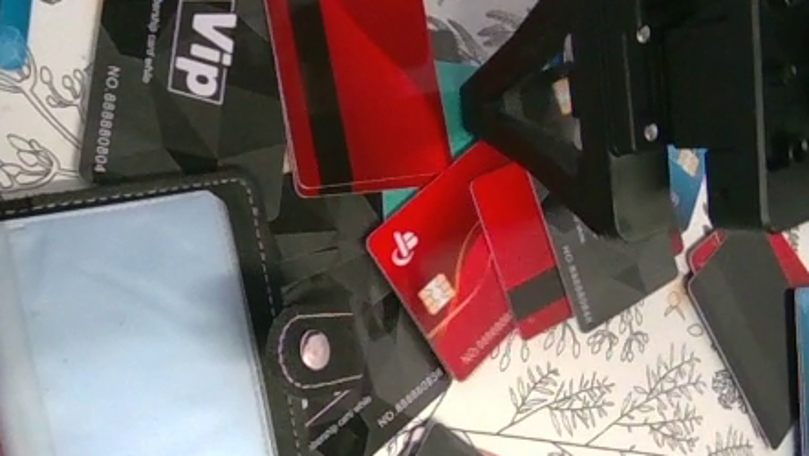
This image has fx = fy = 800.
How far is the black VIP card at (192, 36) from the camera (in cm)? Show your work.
True span ≈ 4.5 cm
Edge pixels: (102, 23), (270, 48)
Span in pixels = sqrt((270 - 102)^2 + (48 - 23)^2) = 170 px
Depth = focal length * true span / span in pixels = 800 * 4.5 / 170 = 21.2 cm
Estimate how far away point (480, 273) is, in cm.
24.5
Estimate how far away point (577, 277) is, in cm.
26.4
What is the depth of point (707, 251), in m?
0.304
